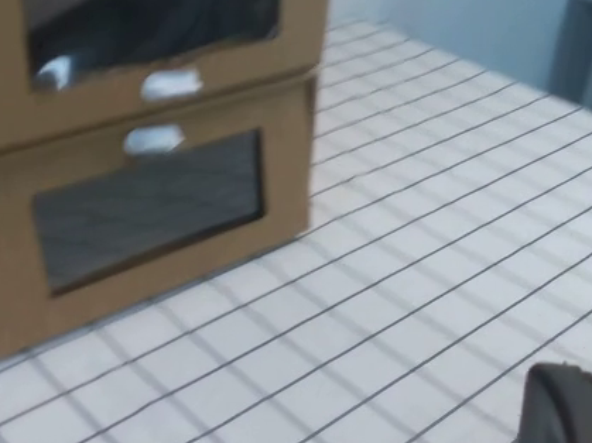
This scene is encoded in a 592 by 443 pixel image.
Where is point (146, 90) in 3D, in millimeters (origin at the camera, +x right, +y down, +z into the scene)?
(-90, -78, 516)

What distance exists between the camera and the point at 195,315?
592 mm

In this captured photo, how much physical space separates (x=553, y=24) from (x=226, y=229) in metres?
0.96

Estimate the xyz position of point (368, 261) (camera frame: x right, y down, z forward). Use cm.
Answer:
(5.6, 3.1, 66.3)

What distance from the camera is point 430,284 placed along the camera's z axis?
644mm

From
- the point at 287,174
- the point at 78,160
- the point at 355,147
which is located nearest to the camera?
the point at 78,160

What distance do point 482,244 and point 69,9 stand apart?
1.246ft

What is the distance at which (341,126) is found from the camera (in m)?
0.85

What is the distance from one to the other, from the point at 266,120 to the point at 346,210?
0.15m

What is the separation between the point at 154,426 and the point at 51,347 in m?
0.10

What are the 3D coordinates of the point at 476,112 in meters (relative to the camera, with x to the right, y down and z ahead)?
(0.187, -0.113, 0.900)

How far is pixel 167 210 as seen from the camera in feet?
1.91

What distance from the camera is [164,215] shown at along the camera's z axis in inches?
22.85

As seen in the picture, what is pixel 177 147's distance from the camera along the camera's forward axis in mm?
558

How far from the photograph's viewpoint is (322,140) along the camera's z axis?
2.691ft

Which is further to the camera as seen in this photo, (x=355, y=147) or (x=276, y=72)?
(x=355, y=147)

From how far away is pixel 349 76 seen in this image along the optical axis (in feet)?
3.11

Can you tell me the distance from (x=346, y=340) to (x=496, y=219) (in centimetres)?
21.4

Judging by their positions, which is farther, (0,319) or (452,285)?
(452,285)

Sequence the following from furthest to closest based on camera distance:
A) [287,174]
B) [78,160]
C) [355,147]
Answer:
[355,147], [287,174], [78,160]

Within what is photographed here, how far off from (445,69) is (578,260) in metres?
0.37

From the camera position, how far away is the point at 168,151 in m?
0.56

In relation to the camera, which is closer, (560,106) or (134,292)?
(134,292)
